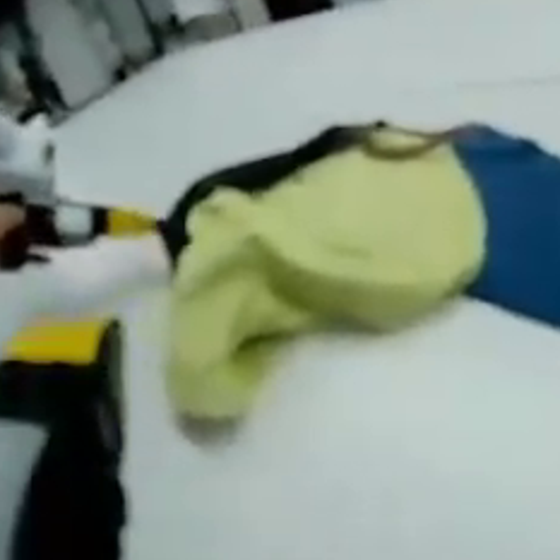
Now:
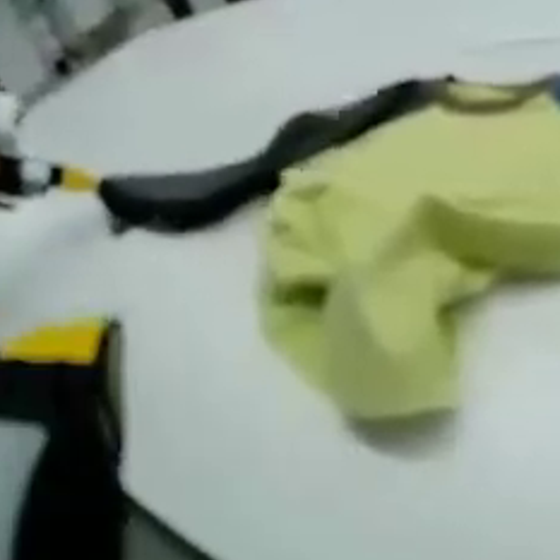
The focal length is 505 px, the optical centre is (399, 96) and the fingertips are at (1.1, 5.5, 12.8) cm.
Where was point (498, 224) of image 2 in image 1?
[313, 271]
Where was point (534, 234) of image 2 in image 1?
[344, 286]
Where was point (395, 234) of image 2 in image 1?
[218, 264]
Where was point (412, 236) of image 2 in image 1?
[238, 269]
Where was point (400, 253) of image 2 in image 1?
[216, 284]
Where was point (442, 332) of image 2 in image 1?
[240, 358]
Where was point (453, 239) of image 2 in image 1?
[279, 278]
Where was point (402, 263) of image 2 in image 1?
[216, 292]
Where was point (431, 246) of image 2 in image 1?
[258, 281]
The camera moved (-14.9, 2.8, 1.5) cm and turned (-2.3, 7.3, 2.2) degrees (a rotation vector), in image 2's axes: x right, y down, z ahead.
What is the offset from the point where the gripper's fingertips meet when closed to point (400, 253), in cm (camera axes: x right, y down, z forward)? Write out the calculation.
Match in image 1: (216, 284)
Lens distortion: too large to triangulate
Depth ≈ 26.3 cm
Right of the camera ≈ 0.0 cm
Down from the camera ≈ 8.5 cm
From the fingertips = (right, down, depth) − fingertips = (0.0, 8.5, 26.3) − (1.1, 5.5, 12.8) = (-1.1, 3.0, 13.5) cm
Is that point where the fingertips would close? no
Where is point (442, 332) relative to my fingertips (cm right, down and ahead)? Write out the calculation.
Match in image 1: (240, 358)
Lens distortion: too large to triangulate
Depth ≈ 23.9 cm
Right of the camera ≈ 2.2 cm
Down from the camera ≈ 12.1 cm
From the fingertips = (right, down, depth) − fingertips = (2.2, 12.1, 23.9) − (1.1, 5.5, 12.8) = (1.1, 6.6, 11.1) cm
Is that point where the fingertips would close? no
